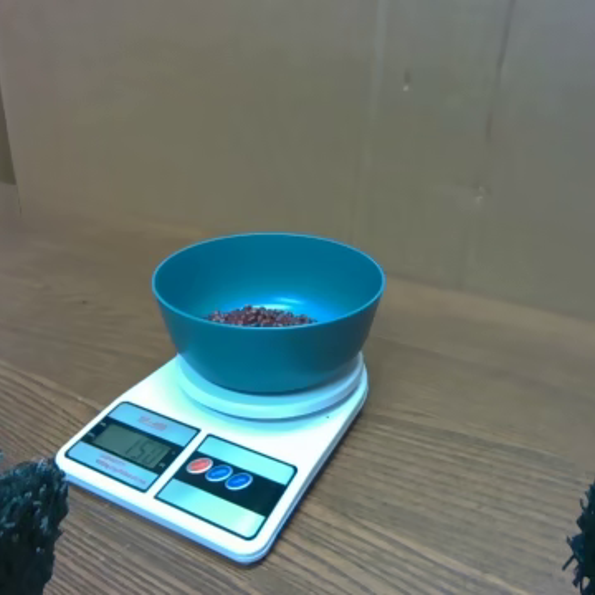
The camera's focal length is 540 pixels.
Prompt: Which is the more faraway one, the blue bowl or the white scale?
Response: blue bowl

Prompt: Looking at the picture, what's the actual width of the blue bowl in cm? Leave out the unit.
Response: 13.6

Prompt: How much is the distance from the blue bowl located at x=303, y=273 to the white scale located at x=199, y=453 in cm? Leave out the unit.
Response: 18.5

